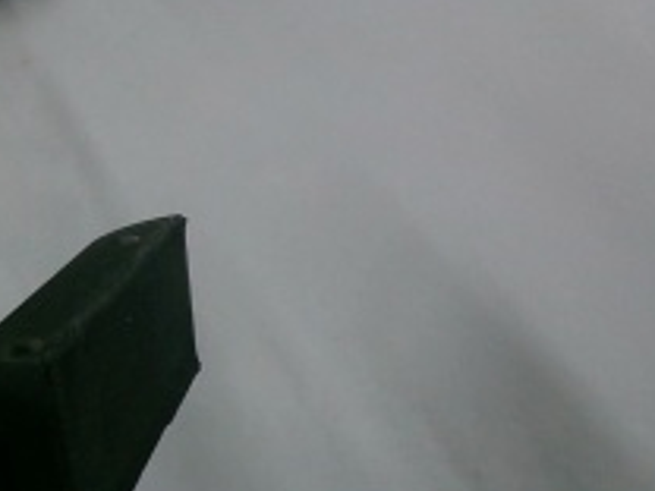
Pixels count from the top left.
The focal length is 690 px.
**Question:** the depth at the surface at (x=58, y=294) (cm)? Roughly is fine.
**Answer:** approximately 8 cm

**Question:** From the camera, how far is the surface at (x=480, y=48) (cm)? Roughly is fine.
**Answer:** approximately 19 cm

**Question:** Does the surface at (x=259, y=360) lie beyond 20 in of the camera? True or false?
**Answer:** false

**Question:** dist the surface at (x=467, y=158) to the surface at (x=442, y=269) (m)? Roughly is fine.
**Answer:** approximately 0.03 m

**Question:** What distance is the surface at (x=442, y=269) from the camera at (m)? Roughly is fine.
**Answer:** approximately 0.16 m

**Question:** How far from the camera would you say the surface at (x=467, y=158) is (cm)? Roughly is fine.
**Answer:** approximately 17 cm

